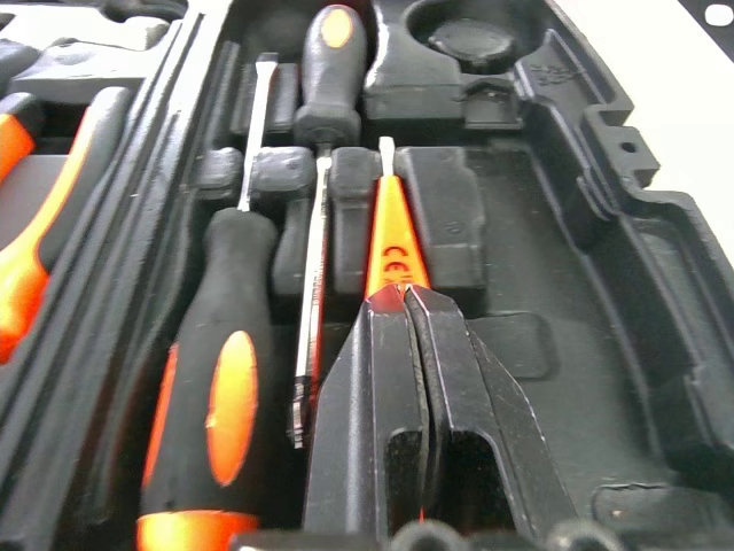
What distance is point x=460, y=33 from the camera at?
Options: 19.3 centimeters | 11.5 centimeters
19.3 centimeters
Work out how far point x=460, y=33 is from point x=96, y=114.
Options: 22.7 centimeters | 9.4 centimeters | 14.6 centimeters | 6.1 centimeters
14.6 centimeters
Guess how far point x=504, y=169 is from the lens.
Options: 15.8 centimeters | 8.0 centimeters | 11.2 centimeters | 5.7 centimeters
15.8 centimeters
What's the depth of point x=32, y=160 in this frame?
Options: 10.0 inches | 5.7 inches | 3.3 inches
5.7 inches
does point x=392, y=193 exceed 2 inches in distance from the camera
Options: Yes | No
Yes
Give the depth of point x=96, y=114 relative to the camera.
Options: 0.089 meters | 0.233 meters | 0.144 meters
0.144 meters
